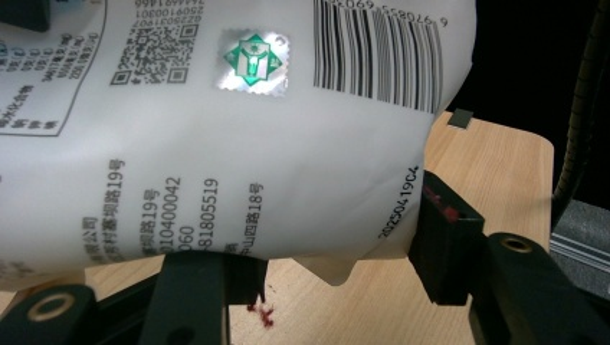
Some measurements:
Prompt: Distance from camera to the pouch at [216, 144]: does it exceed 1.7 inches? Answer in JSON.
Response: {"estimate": true}

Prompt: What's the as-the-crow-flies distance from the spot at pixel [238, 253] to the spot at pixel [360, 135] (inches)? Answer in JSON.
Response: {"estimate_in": 1.4}

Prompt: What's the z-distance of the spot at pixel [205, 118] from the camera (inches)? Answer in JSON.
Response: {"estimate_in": 2.4}

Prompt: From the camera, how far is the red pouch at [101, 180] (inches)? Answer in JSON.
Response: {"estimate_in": null}

